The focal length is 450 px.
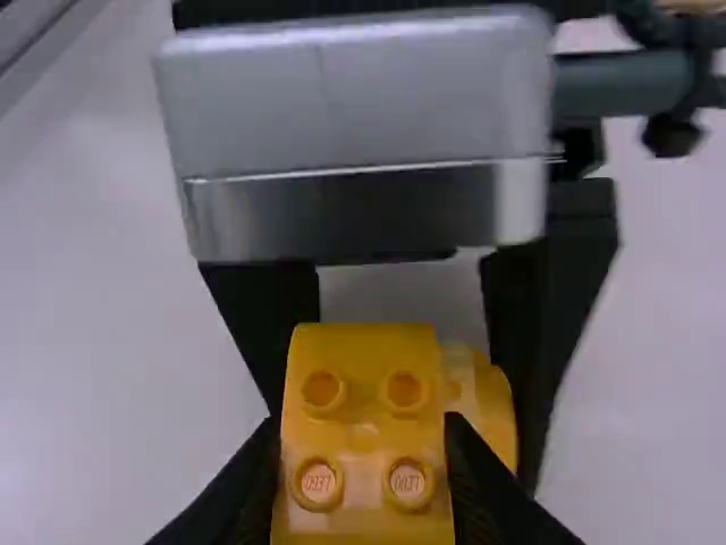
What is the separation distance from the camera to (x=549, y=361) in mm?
113

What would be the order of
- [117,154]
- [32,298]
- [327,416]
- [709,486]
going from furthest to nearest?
[117,154] → [32,298] → [709,486] → [327,416]

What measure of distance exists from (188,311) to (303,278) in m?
0.093

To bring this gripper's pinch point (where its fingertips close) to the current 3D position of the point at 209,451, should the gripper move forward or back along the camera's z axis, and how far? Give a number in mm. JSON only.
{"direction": "forward", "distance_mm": 58}

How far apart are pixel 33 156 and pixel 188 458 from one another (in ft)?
0.700

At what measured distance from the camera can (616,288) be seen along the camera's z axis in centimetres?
19.0

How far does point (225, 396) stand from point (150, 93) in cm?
22.8

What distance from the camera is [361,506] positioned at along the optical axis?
0.265ft

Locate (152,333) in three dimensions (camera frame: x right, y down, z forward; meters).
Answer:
(-0.087, 0.023, 0.182)

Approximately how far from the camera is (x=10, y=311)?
189 mm

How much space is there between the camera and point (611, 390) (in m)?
0.163

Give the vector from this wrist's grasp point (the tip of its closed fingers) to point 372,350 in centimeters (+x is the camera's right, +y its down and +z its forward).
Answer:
(0.1, -1.9, 0.3)

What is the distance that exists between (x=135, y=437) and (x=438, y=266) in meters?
0.137

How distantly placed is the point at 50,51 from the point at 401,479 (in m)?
0.387

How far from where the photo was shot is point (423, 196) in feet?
0.202

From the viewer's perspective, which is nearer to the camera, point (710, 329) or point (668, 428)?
point (668, 428)

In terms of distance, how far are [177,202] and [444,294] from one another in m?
0.143

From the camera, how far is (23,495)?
0.145m

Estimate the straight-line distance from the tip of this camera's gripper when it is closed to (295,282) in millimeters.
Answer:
43

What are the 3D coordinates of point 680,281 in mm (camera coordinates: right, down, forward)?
(138, 1, 192)

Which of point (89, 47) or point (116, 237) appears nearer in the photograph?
point (116, 237)

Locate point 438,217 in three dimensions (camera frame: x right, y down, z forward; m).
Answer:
(0.010, -0.008, 0.062)

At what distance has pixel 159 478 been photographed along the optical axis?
0.483 feet

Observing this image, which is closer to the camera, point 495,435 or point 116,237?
point 495,435

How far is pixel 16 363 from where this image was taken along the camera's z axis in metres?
0.174

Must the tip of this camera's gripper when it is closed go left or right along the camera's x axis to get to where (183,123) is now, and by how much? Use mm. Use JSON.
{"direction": "left", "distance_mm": 25}

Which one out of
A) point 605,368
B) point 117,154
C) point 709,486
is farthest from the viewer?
point 117,154
